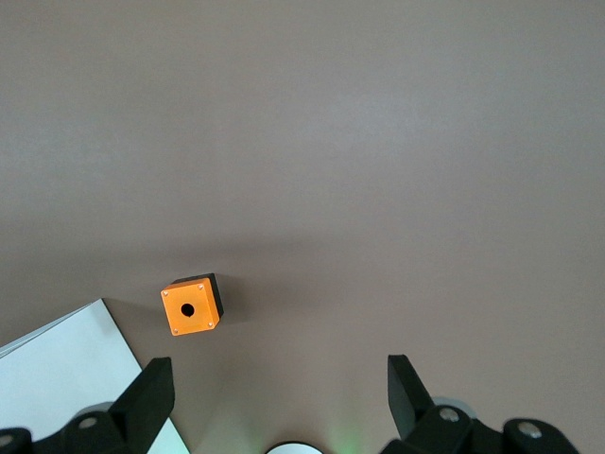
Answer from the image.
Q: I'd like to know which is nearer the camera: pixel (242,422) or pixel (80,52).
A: pixel (80,52)
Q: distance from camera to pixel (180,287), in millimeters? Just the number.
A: 579
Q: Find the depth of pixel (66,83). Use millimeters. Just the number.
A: 595
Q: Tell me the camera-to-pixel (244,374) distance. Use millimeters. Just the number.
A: 667
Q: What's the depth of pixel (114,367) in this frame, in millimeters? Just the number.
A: 600
